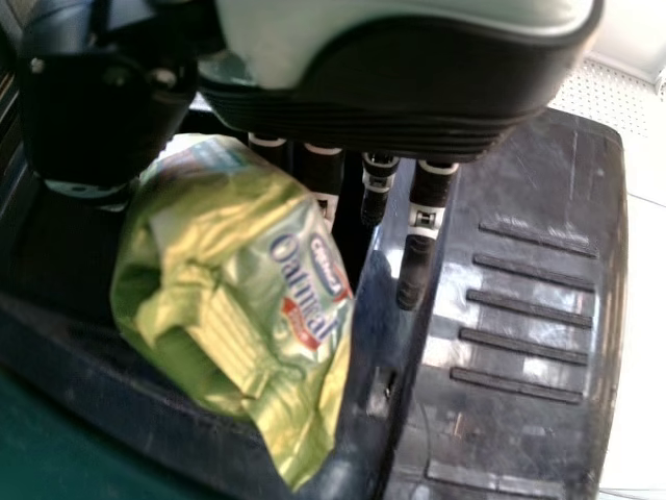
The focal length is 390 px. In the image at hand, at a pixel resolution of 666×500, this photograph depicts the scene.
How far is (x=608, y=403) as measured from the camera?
0.466 ft

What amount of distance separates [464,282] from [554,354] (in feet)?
0.164

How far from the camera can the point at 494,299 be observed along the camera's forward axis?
160 mm

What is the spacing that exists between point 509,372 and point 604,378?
4.5 cm

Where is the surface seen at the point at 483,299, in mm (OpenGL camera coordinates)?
(52, -24, -160)

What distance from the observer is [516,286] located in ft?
0.529

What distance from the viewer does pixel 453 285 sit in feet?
0.535

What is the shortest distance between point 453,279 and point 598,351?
0.073 m

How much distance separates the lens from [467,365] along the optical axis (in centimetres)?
15.2

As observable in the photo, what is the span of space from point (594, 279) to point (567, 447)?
7.5 centimetres

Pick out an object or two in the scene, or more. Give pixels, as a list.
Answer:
- crumpled packet (245, 297)

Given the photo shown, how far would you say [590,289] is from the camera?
0.517 feet

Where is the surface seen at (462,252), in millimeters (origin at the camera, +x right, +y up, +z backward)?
(44, -4, -169)

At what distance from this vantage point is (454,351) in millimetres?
154

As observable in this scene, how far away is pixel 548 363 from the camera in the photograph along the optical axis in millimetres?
149
